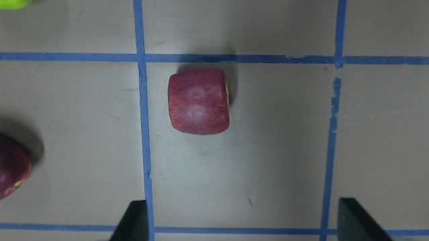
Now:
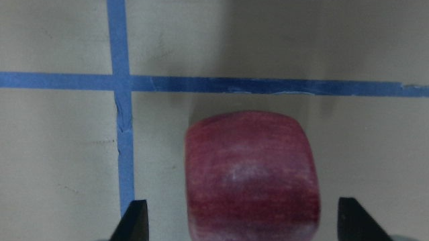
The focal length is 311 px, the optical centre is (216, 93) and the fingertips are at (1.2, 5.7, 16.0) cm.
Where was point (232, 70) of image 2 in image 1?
[195, 50]
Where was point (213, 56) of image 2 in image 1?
[185, 43]
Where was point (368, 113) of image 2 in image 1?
[270, 72]
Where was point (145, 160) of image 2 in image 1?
[153, 100]
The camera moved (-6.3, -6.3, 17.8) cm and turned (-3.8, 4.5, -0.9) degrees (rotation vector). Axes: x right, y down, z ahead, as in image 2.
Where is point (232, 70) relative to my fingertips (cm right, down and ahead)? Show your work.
Same point in image 1: (195, 50)
Lens distortion: small
With the camera's turn undone = (195, 50) rotated by (3.8, -4.5, 0.9) degrees = (171, 28)
Disparity in x = 171 - 232 = -61 px
Pixels from centre = 171 - 216 = -45 px
Depth = (focal length · move right - pixels from centre · move ahead) / disparity = (311 · (-6.3) - (-45) · 17.8) / (-61) = (-1959.3 - (-801)) / (-61) = -1158.3 / (-61) = 19.0 cm
Right of the camera = (x - centre x) · depth / focal length = (232 - 216) · 19.0 / 311 = 1.0 cm
Down from the camera = (y - centre y) · depth / focal length = (70 - 93) · 19.0 / 311 = -1.4 cm
From the fingertips = (right, down, depth) - fingertips = (1.0, -1.4, 19.0) - (1.2, 5.7, 16.0) = (-0.2, -7.1, 3.0) cm
Is that point where the fingertips would close? no
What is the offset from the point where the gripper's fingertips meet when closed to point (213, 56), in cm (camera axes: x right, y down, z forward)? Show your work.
Same point in image 1: (185, 43)
Lens distortion: small
With the camera's turn undone = (185, 43) rotated by (3.8, -4.5, 0.9) degrees = (160, 20)
Disparity in x = 160 - 213 = -53 px
Pixels from centre = 160 - 216 = -56 px
Depth = (focal length · move right - pixels from centre · move ahead) / disparity = (311 · (-6.3) - (-56) · 17.8) / (-53) = (-1959.3 - (-996.8)) / (-53) = -962.5 / (-53) = 18.2 cm
Right of the camera = (x - centre x) · depth / focal length = (213 - 216) · 18.2 / 311 = -0.2 cm
Down from the camera = (y - centre y) · depth / focal length = (56 - 93) · 18.2 / 311 = -2.2 cm
From the fingertips = (right, down, depth) - fingertips = (-0.2, -2.2, 18.2) - (1.2, 5.7, 16.0) = (-1.4, -7.9, 2.2) cm
Is that point where the fingertips would close? no
